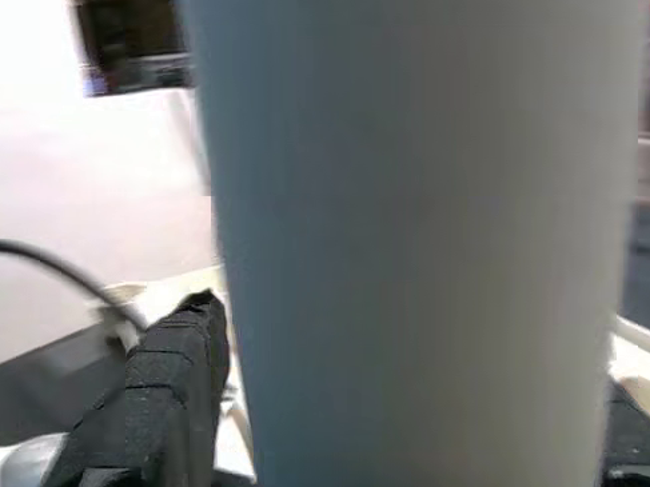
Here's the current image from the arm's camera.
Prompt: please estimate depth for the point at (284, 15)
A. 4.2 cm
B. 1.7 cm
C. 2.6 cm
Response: A.

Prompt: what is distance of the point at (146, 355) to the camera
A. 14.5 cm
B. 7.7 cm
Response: B.

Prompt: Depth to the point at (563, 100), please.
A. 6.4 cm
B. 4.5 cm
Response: B.

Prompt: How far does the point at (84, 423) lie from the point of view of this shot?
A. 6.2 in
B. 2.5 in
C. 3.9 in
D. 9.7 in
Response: B.

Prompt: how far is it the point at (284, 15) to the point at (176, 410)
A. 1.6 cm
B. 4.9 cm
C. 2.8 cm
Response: B.

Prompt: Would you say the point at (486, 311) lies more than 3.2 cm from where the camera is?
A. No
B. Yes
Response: B.

